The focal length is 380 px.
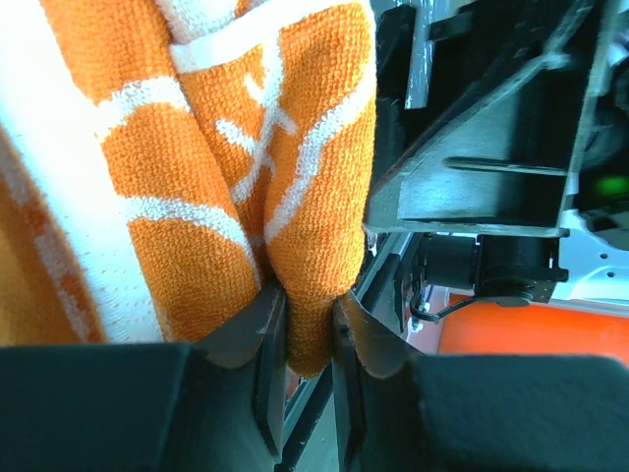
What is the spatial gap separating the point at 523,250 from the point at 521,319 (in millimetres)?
366

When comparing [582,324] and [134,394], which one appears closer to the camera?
[134,394]

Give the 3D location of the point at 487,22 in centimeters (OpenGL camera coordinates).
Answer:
(7.4, 9.3, -16.3)

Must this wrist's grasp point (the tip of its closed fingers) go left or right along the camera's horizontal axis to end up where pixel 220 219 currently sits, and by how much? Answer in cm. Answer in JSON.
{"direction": "left", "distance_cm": 2.7}

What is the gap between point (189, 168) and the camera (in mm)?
110

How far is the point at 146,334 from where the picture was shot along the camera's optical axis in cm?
10.4

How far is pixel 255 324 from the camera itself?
0.097 metres

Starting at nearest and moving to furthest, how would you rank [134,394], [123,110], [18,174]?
[134,394] < [18,174] < [123,110]

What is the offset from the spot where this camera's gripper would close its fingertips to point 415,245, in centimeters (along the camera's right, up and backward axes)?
(11.6, 1.3, -28.9)

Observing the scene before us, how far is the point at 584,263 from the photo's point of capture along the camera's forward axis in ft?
1.210

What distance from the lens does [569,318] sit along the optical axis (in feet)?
2.151

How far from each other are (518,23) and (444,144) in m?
0.053

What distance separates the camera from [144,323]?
4.07 inches

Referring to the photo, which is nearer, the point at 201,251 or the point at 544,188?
the point at 201,251

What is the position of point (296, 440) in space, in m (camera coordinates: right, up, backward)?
(-0.012, -0.121, -0.231)

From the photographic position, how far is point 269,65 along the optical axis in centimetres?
10.9

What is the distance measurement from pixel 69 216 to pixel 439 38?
0.182 meters

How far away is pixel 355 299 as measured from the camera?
11.9 cm

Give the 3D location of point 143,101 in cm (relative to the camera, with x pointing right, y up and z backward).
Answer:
(-4.6, 3.7, -10.2)

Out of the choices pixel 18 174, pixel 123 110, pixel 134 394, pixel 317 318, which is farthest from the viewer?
pixel 317 318

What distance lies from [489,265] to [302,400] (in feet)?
0.875

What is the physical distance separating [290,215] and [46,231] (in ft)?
0.201

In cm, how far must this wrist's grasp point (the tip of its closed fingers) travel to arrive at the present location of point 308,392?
12.8

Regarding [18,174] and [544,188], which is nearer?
[18,174]

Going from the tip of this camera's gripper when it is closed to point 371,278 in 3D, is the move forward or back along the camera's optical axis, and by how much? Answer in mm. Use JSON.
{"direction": "forward", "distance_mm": 209}

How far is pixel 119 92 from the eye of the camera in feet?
0.322
